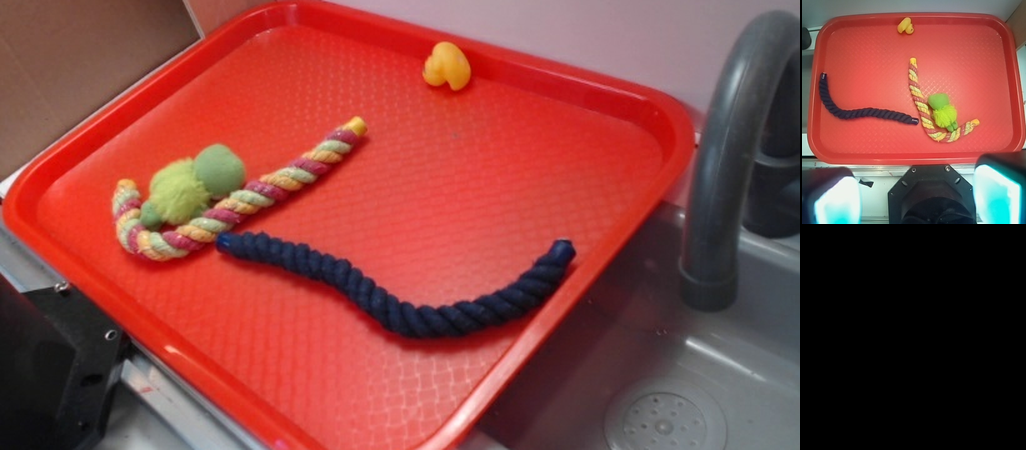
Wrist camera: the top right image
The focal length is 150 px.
If I'm looking through this camera, how far away is the point at (1004, 148)? Use inches. Roughly is fine. Leave out the unit.
11
Tell me the distance between the camera and the point at (896, 165). Use inches. Roughly is fine. Leave out the unit.
11
Can you tell how far the red tray at (1010, 69) is from the camera? Use inches. Roughly is fine. Leave out the unit.
11
What's the range from the camera to the point at (917, 142)? Use inches. Roughly is fine. Leave out the unit.
11
I'd like to know which is nearer the camera: the point at (947, 181) or the point at (942, 65).
point at (947, 181)
What's the depth to the point at (929, 46)? Use inches. Roughly is fine. Leave out the unit.
12
dist the point at (947, 181) to the red tray at (1010, 69)? Use inches. Roughly is fine. Leave out the unit.
10
Give the depth of the point at (895, 94) relative to the camera. Use inches. Roughly is fine. Leave out the unit.
12
